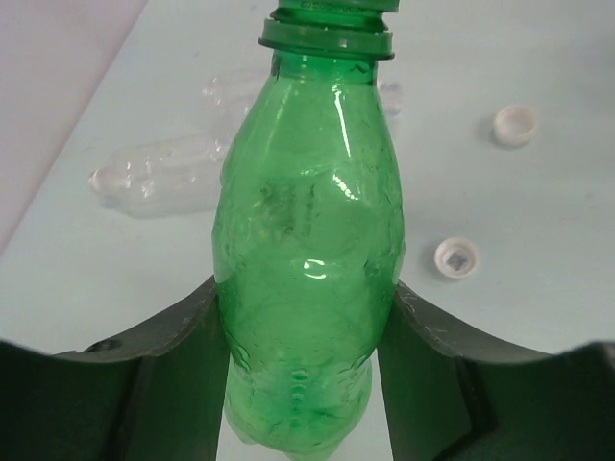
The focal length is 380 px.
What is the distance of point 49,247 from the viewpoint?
0.47 metres

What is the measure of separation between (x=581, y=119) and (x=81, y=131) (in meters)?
0.61

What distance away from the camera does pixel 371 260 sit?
96mm

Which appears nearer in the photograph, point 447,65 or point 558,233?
point 558,233

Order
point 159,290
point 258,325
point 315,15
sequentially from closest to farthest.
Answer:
point 315,15 < point 258,325 < point 159,290

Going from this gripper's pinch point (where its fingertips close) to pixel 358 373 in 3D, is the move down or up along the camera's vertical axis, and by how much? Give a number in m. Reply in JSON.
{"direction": "down", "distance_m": 0.027}

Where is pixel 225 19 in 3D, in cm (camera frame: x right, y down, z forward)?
(-11.8, -29.6, 51.6)

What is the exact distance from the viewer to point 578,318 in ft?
0.81

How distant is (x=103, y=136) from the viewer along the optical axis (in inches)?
20.43

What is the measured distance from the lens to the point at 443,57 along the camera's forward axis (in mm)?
360

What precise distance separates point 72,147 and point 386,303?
1.904ft

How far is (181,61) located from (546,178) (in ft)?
1.55

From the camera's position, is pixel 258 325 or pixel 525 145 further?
pixel 525 145

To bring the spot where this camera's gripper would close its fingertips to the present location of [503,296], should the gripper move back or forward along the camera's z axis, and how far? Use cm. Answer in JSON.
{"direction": "forward", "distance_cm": 11.8}

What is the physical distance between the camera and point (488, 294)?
0.890 feet

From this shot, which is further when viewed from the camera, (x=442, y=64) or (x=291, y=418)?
(x=442, y=64)

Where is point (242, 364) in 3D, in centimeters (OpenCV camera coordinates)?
(-2.1, 4.0, 11.5)

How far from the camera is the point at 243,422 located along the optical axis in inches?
5.06

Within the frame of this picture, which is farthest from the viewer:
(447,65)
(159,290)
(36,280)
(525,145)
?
(36,280)

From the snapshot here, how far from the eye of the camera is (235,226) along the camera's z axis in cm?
9.5

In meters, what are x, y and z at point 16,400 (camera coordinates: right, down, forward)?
(-0.033, 0.019, 0.041)

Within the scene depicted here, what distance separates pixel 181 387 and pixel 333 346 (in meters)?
0.04

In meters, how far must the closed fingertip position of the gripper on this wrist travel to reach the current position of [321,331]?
0.05

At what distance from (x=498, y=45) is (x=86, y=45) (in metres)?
0.56

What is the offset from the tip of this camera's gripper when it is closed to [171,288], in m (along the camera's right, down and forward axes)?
(-0.139, 0.038, 0.229)

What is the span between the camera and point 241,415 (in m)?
0.13

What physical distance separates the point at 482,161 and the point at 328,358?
26.2 cm
